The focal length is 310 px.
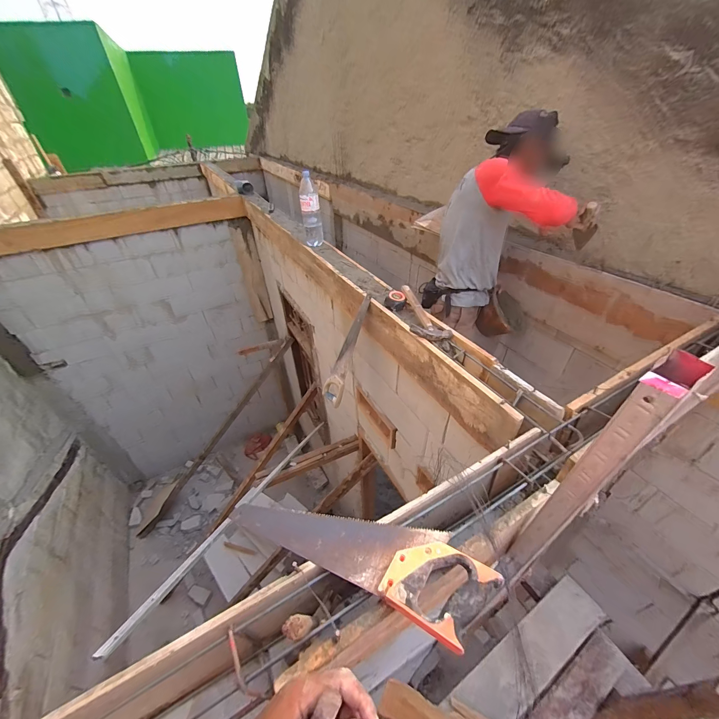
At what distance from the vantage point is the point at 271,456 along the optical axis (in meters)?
2.52

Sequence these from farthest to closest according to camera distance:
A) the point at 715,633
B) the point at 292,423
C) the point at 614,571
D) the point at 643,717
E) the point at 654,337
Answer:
the point at 292,423 → the point at 614,571 → the point at 715,633 → the point at 654,337 → the point at 643,717

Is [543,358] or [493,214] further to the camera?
[543,358]

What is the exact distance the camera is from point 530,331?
1.62m

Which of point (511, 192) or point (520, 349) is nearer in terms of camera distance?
point (511, 192)

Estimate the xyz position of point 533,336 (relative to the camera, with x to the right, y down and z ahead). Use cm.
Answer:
(91.3, -12.3, 161.7)

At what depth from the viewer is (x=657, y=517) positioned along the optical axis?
1.32 meters

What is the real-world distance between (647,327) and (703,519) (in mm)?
781

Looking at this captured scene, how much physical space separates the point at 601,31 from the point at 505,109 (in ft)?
1.38

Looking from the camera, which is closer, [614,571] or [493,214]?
[493,214]

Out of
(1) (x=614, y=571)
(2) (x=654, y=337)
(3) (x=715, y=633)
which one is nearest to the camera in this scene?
(2) (x=654, y=337)

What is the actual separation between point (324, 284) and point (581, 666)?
5.865 ft

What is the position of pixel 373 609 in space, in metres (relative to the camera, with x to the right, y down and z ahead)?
(0.019, 0.355, 0.436)

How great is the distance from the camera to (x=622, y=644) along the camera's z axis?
5.241 ft

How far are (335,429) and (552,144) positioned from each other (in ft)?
6.70

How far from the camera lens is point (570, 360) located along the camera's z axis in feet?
4.84

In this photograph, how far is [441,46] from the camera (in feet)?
5.53

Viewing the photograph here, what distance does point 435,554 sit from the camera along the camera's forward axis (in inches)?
18.36

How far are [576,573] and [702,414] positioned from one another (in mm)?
1308

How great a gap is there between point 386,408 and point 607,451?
1075 millimetres

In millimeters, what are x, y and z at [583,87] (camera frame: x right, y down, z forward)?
(895, -1084, 1226)

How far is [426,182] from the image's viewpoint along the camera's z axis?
2.01 metres

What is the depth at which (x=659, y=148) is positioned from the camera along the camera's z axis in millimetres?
1085
